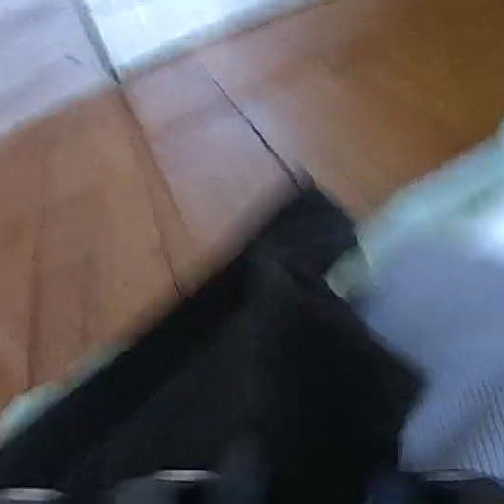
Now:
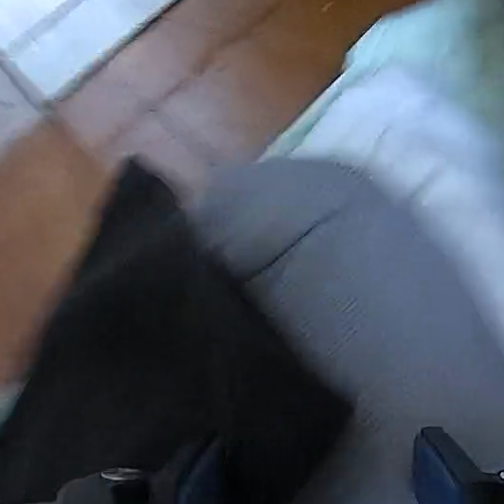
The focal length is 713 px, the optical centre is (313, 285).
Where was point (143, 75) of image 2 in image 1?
[225, 73]
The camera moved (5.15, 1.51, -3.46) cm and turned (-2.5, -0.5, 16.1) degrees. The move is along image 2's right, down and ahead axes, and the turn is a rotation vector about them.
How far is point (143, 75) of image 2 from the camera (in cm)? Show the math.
In image 1: (225, 73)
Lens distortion: too large to triangulate
Depth ≈ 105.5 cm
